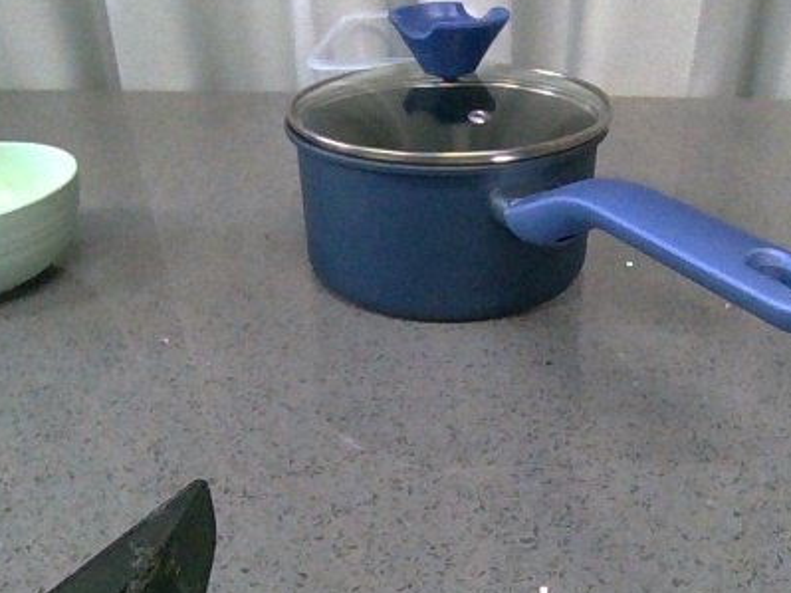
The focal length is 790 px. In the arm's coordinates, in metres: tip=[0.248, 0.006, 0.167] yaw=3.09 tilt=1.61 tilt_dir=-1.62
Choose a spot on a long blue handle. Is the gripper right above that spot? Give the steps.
Long blue handle: at (770, 282)
Where the gripper would land: below the picture
Offset right in the picture ≈ 0.083 m
Offset up in the picture ≈ 0.134 m
Picture right, in the arm's axes = (cos(yaw), sin(yaw)) = (cos(3.09), sin(3.09)) = (-0.999, 0.052)
Picture up, in the arm's axes = (-sin(yaw), cos(yaw)) = (-0.052, -0.999)
Move = offset right × picture right + offset up × picture up = 0.083 × (-0.999, 0.052) + 0.134 × (-0.052, -0.999) = (-0.090, -0.130) m
New position = tip + move = (0.248, 0.006) + (-0.090, -0.130) = (0.158, -0.124) m
Length of the move = √((-0.090)² + (-0.130)²) = 0.158 m
Lined up (within 0.02 m)? 0.158 ≥ 0.02, so no
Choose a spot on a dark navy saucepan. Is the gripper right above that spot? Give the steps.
Dark navy saucepan: at (452, 199)
Where the gripper would land: below the picture
Offset right in the picture ≈ -0.013 m
Offset up in the picture ≈ 0.266 m
Picture right, in the arm's axes = (cos(yaw), sin(yaw)) = (cos(3.09), sin(3.09)) = (-0.999, 0.052)
Picture up, in the arm's axes = (-sin(yaw), cos(yaw)) = (-0.052, -0.999)
Move = offset right × picture right + offset up × picture up = -0.013 × (-0.999, 0.052) + 0.266 × (-0.052, -0.999) = (-0.001, -0.266) m
New position = tip + move = (0.248, 0.006) + (-0.001, -0.266) = (0.247, -0.260) m
Length of the move = √((-0.001)² + (-0.266)²) = 0.266 m
Lined up (within 0.02 m)? 0.266 ≥ 0.02, so no
